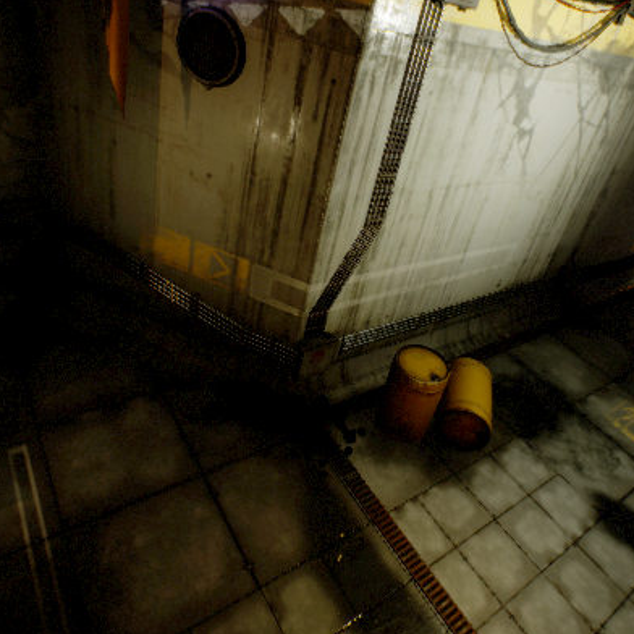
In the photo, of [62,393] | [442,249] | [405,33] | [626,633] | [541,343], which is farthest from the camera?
[541,343]

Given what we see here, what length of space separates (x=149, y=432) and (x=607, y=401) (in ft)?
25.1

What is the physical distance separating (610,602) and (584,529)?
2.94ft

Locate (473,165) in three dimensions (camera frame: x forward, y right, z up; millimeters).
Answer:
(6982, 2231, 2162)

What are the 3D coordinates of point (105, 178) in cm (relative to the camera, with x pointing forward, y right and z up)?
(705, -282, 191)

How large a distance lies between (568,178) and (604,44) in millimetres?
2343

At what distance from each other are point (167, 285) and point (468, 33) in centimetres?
516

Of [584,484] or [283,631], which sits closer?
[283,631]

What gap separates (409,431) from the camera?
747 cm

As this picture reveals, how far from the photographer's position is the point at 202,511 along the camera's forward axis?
20.9 ft

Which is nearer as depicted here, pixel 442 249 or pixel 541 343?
pixel 442 249

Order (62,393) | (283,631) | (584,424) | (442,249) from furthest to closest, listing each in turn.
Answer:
(584,424) > (442,249) > (62,393) > (283,631)

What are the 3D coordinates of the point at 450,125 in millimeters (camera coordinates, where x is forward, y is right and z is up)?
(6240, 1717, 2461)

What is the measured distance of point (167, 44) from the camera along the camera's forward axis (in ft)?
18.7

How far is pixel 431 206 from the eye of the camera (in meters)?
7.02

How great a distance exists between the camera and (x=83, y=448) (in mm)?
6730

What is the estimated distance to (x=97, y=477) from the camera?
6474 mm

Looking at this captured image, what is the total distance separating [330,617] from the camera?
18.8 feet

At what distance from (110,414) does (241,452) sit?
5.82 ft

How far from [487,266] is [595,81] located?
11.2ft

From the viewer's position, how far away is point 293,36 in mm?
5100

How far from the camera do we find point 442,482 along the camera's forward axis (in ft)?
23.7

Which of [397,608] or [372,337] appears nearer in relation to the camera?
[397,608]
